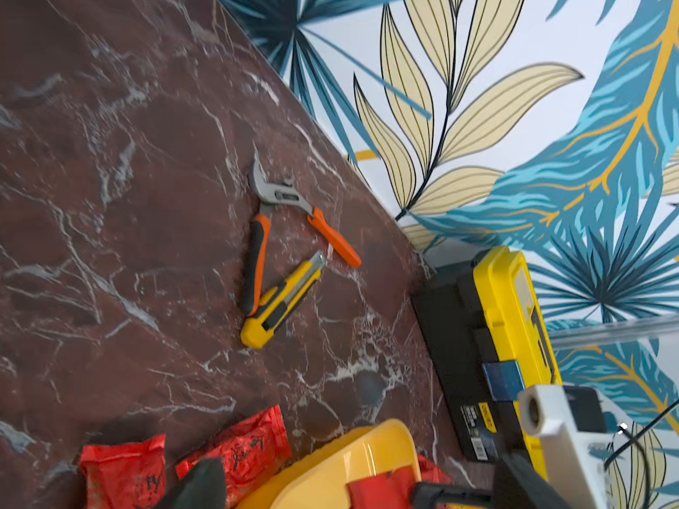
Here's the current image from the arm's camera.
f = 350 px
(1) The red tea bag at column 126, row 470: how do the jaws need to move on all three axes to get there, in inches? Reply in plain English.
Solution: To get to the red tea bag at column 126, row 470: 6.4 in to the left, 5.5 in down and 3.9 in forward.
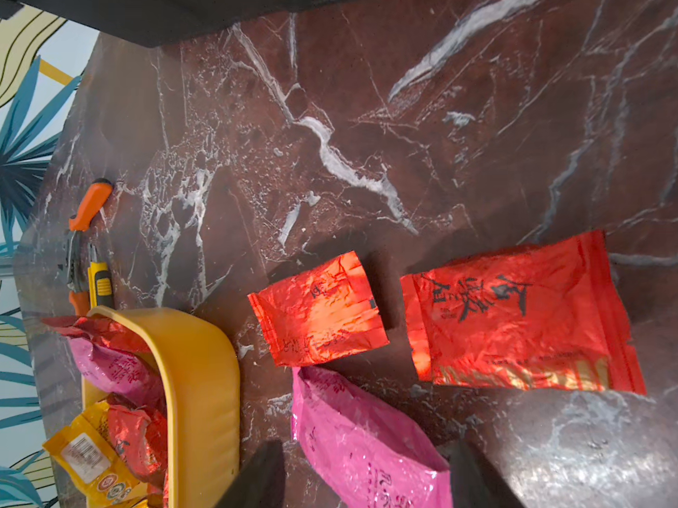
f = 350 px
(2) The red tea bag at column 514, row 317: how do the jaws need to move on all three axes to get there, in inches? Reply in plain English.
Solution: To get to the red tea bag at column 514, row 317: 2.3 in to the right, 0.2 in up and 2.1 in forward.
